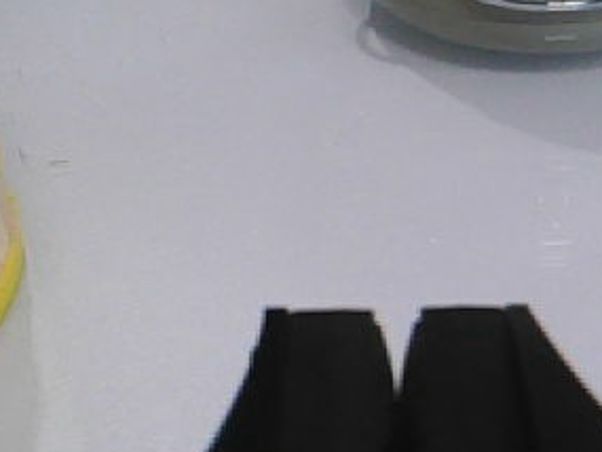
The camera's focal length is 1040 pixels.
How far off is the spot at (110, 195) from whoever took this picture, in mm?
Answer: It's roughly 535 millimetres from the lens.
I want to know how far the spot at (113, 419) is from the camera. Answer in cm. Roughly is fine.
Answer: Looks like 42 centimetres.
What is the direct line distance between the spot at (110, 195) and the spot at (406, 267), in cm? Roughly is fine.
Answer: Straight line: 16 centimetres.
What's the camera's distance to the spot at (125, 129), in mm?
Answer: Roughly 582 millimetres.
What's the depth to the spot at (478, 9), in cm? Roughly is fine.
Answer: That's 56 centimetres.
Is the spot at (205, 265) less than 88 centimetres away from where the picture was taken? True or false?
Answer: True.
